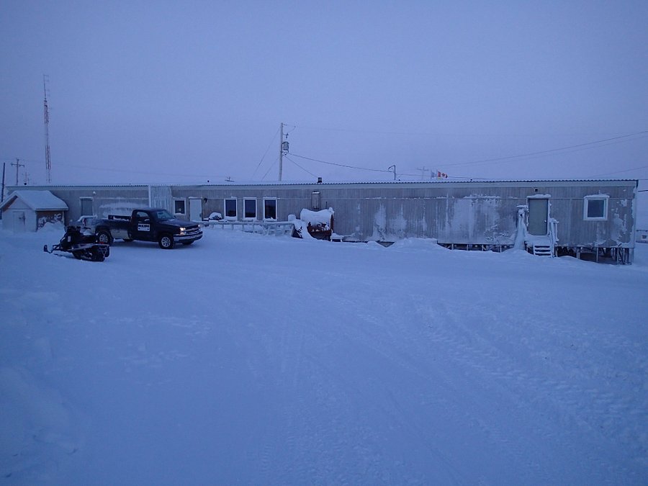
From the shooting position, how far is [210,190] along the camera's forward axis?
2630cm

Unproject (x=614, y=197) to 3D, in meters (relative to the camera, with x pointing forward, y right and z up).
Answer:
(19.92, 13.82, 2.16)

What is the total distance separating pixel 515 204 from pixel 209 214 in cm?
1755

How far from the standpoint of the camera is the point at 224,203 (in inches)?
1026

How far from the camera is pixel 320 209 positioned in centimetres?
2375

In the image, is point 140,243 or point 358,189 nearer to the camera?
point 140,243

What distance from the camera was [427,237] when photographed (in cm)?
2223

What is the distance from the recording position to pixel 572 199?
20.4 m

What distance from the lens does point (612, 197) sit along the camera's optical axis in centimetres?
1994

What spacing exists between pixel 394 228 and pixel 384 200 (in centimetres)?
164

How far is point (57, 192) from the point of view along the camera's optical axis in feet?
97.3

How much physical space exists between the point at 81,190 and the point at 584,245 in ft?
101

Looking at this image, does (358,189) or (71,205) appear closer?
(358,189)

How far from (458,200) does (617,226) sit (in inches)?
291

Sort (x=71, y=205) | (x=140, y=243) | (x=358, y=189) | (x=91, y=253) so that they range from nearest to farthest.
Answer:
1. (x=91, y=253)
2. (x=140, y=243)
3. (x=358, y=189)
4. (x=71, y=205)

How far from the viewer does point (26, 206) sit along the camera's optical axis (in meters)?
27.6

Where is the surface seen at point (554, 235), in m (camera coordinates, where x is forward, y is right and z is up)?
(20.30, 11.18, 0.38)

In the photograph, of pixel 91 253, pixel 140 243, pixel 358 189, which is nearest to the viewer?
pixel 91 253

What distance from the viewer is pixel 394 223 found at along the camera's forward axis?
22.7 metres

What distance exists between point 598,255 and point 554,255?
10.6 ft

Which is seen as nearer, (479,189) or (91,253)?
(91,253)

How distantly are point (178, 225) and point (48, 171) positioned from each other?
27363mm

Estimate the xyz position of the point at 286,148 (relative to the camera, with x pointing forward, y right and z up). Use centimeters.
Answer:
(3847, -341, 866)
